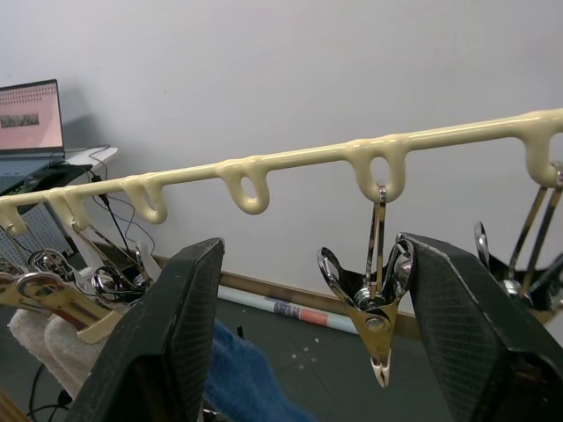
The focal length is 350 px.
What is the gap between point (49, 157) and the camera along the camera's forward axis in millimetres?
1007

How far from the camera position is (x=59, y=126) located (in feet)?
3.320

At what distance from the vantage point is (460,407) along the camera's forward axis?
0.071 meters

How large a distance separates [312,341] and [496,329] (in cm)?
102.9

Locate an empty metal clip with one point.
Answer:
(377, 309)

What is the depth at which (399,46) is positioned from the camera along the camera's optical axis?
2.188 feet

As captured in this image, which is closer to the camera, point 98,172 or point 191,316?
point 191,316

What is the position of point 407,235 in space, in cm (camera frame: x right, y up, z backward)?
(3.7, -0.8, -10.2)

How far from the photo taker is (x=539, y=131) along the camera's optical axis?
0.094 meters

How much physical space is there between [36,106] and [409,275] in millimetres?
1244

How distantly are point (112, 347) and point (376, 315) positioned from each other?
0.256 feet

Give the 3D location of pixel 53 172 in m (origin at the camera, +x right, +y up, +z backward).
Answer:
(-0.611, 0.096, -0.903)

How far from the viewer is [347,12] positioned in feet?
2.220

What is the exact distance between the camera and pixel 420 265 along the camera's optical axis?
3.66 inches

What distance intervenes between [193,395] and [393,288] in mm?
64

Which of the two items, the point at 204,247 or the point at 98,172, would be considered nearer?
the point at 204,247

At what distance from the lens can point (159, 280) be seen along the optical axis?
76 mm
